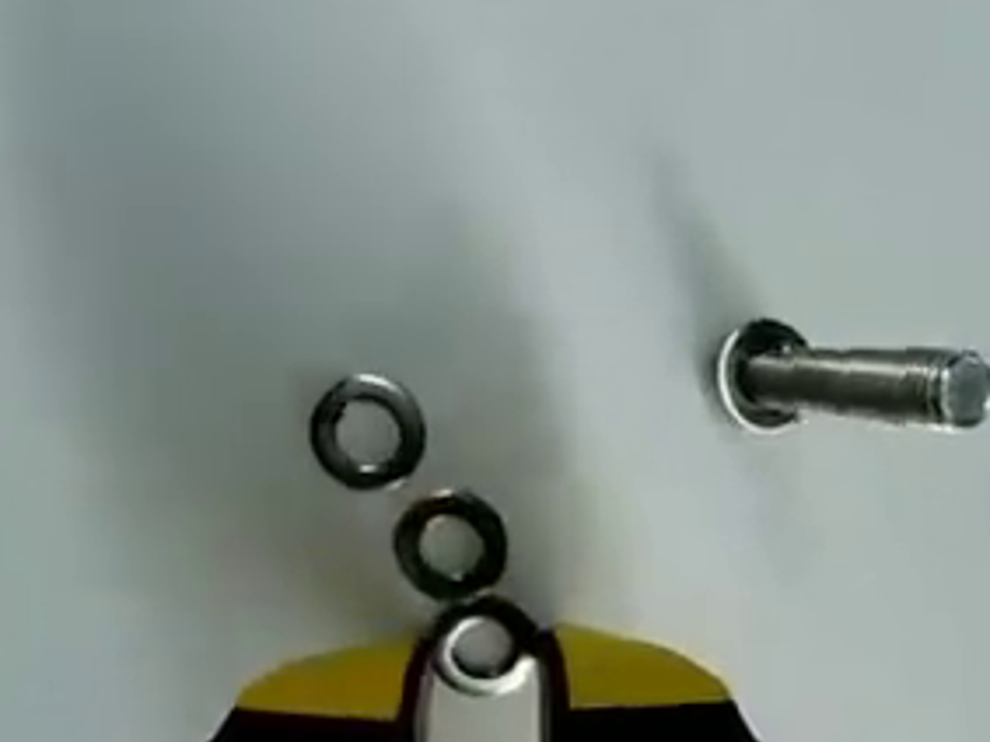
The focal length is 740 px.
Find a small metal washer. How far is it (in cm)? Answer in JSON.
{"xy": [358, 390], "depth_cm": 12.4}
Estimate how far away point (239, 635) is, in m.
0.121
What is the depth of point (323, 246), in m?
0.125
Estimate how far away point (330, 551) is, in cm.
12.2
